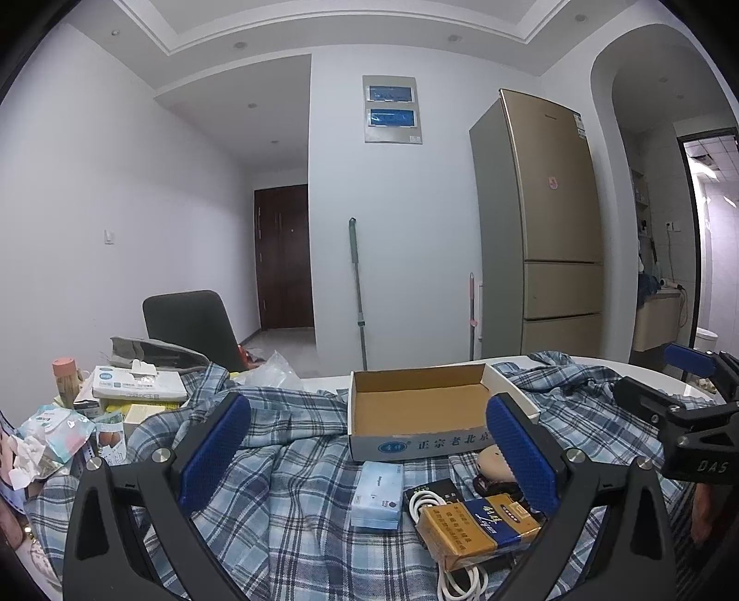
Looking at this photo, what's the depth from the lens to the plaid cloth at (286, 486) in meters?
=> Around 0.24 m.
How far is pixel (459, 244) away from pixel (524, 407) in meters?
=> Around 1.30 m, point to point.
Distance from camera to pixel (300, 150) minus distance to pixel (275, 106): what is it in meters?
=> 1.20 m more distance.
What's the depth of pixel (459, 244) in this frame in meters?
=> It's roughly 1.49 m from the lens.
